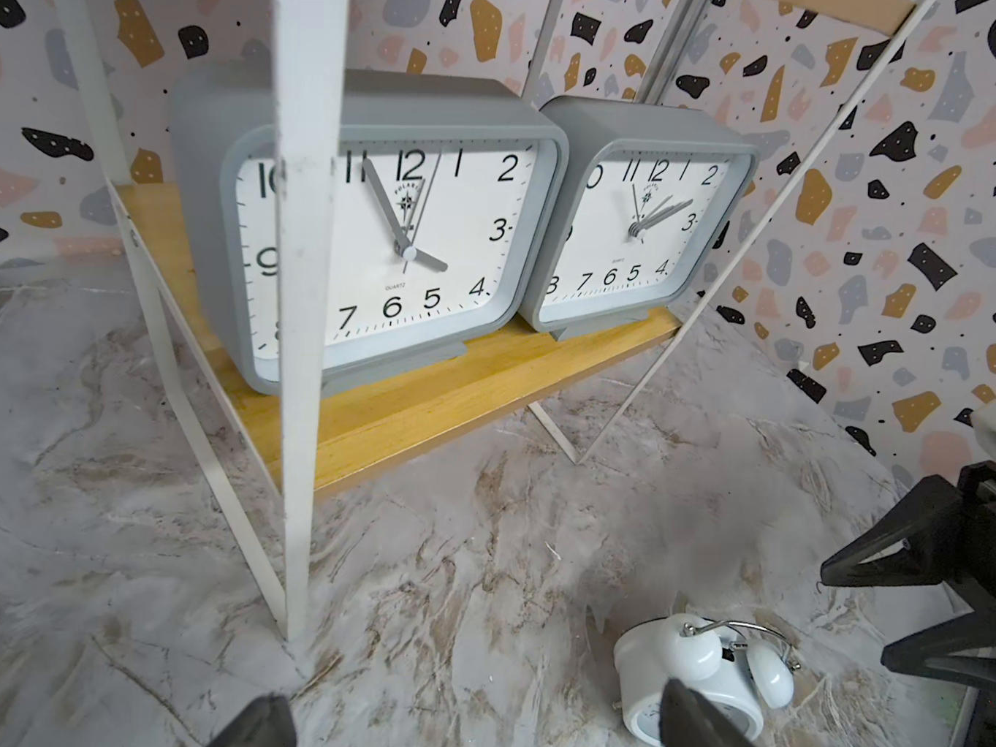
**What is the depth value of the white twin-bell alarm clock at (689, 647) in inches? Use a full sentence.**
Along the camera's viewing axis, the white twin-bell alarm clock at (689, 647) is 11.0 in out.

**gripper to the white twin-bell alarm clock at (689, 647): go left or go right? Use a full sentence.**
Relative to the end effector, the white twin-bell alarm clock at (689, 647) falls on the right.

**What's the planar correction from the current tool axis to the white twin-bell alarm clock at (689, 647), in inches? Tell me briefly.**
You'd move 4.7 in right and 5.4 in down.

